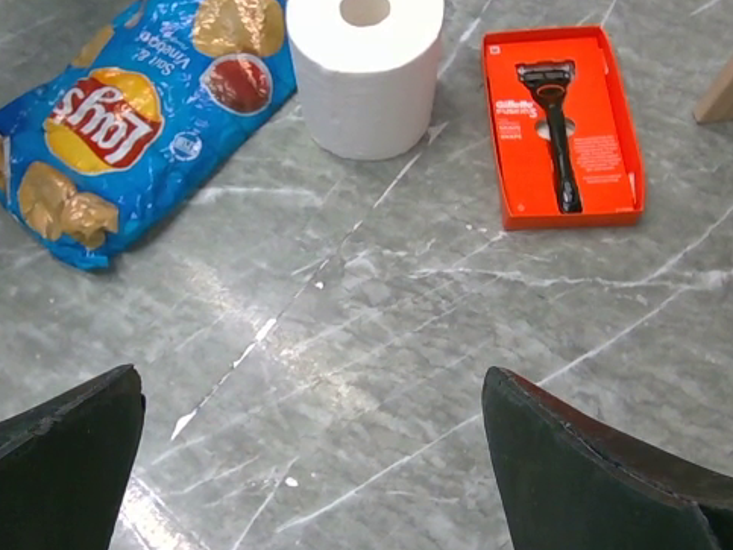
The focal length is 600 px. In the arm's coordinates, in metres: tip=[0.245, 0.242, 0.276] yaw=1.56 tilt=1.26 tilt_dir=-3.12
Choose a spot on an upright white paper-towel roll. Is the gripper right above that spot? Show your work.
Upright white paper-towel roll: at (366, 52)
Going straight down, the gripper lands at: (367, 485)
Error right in the image ≈ 0.010 m
Error up in the image ≈ 0.261 m
Image right, in the arm's axes = (cos(yaw), sin(yaw)) = (cos(1.56), sin(1.56)) = (0.011, 1.000)
Image up, in the arm's axes = (-sin(yaw), cos(yaw)) = (-1.000, 0.011)
Move = error right × image right + error up × image up = 0.010 × (0.011, 1.000) + 0.261 × (-1.000, 0.011) = (-0.261, 0.013) m
New position = tip + move = (0.245, 0.242) + (-0.261, 0.013) = (-0.016, 0.255) m
Length of the move = √((-0.261)² + 0.013²) = 0.261 m
Lined up (within 0.02 m)? 0.261 ≥ 0.02, so no
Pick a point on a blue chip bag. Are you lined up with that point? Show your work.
Blue chip bag: at (117, 107)
Going straight down, the gripper lands at: (367, 485)
Error right in the image ≈ -0.192 m
Error up in the image ≈ 0.286 m
Image right, in the arm's axes = (cos(yaw), sin(yaw)) = (cos(1.56), sin(1.56)) = (0.011, 1.000)
Image up, in the arm's axes = (-sin(yaw), cos(yaw)) = (-1.000, 0.011)
Move = error right × image right + error up × image up = -0.192 × (0.011, 1.000) + 0.286 × (-1.000, 0.011) = (-0.288, -0.189) m
New position = tip + move = (0.245, 0.242) + (-0.288, -0.189) = (-0.043, 0.053) m
Length of the move = √((-0.288)² + (-0.189)²) = 0.344 m
Lined up (within 0.02 m)? 0.344 ≥ 0.02, so no
